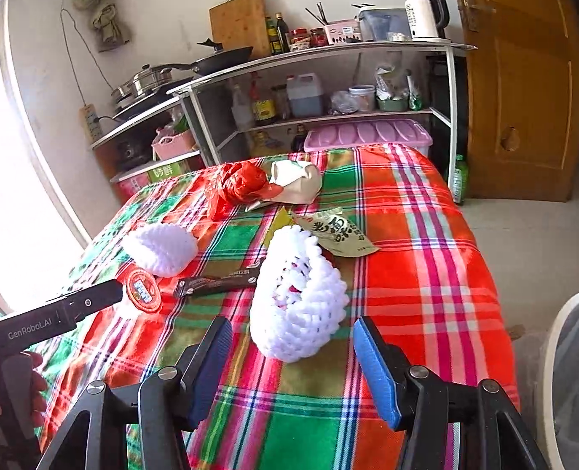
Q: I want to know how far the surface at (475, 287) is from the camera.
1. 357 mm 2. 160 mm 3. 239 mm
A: 2.
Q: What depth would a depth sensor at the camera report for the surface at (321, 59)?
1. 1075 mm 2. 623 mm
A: 1.
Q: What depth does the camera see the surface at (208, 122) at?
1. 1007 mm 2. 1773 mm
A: 1.
